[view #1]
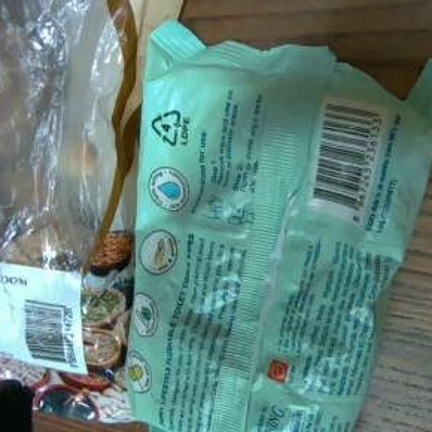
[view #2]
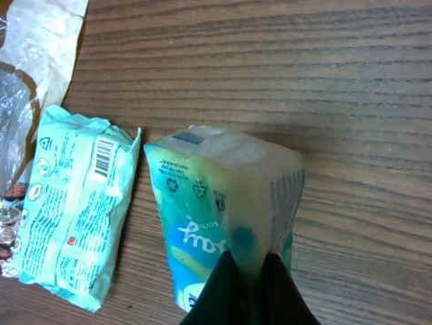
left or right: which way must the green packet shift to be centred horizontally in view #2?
Right.
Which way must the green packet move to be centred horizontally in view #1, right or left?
Left.
